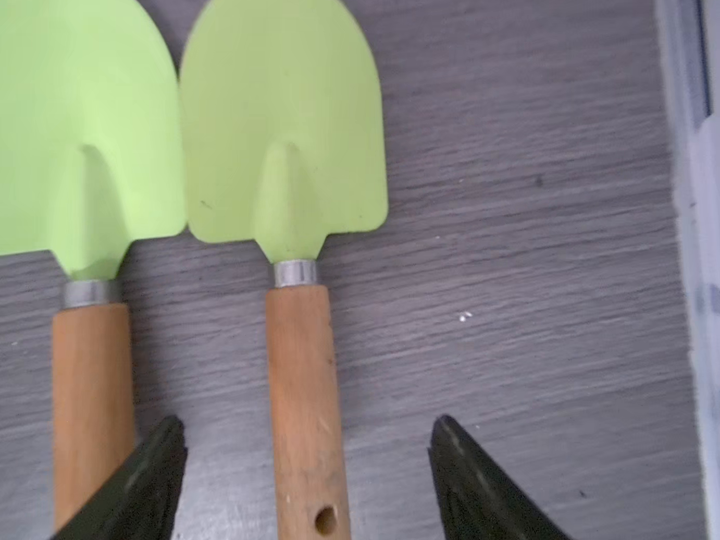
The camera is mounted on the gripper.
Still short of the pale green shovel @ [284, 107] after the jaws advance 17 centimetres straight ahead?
No

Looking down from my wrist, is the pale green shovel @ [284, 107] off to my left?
Yes

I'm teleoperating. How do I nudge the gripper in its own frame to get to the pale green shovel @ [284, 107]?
Left 1.3 centimetres, up 6.8 centimetres, forward 7.6 centimetres

